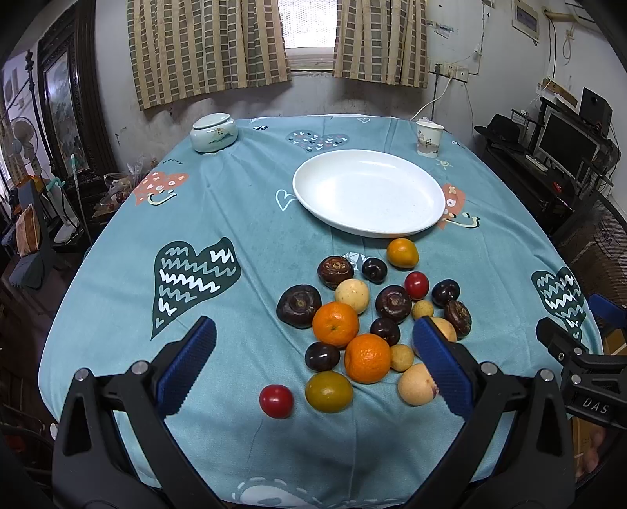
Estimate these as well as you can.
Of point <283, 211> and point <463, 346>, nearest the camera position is point <463, 346>.
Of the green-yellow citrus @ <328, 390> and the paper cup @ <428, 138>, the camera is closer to the green-yellow citrus.
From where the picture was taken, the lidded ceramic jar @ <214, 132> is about 53.0 cm away.
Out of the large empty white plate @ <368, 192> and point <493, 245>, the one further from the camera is the large empty white plate @ <368, 192>.
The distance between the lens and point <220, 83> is 87.7 cm.
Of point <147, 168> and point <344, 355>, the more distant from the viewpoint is point <147, 168>.
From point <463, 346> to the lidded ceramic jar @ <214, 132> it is 64.6 cm.
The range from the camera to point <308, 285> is 25.7 cm.
